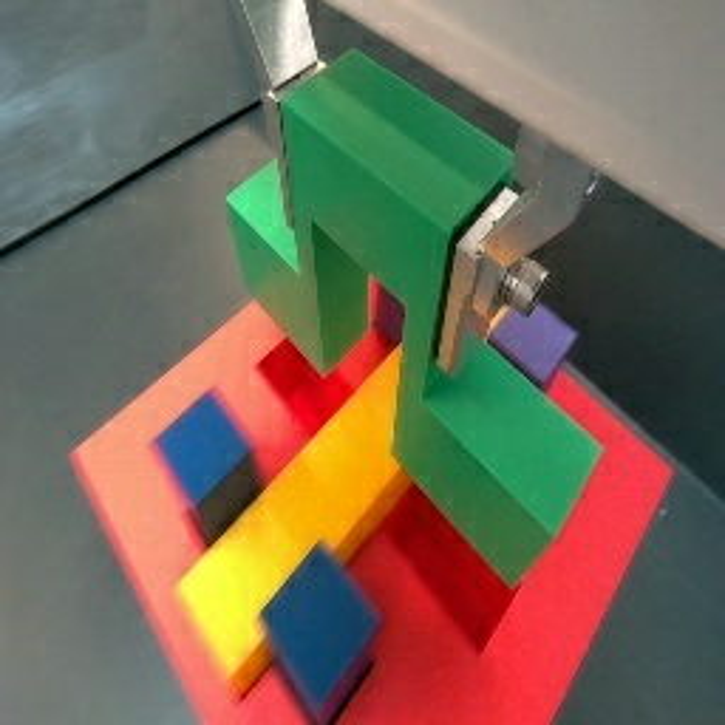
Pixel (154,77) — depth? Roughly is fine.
432 millimeters.
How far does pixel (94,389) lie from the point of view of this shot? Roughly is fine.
317 millimeters.
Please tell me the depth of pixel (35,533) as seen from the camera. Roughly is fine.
269 millimeters.
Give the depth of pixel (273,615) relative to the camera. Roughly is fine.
148 millimeters.
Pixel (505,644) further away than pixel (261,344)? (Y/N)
N.
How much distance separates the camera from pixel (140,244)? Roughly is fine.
385 millimeters.
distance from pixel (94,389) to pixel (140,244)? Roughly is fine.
114 millimeters.
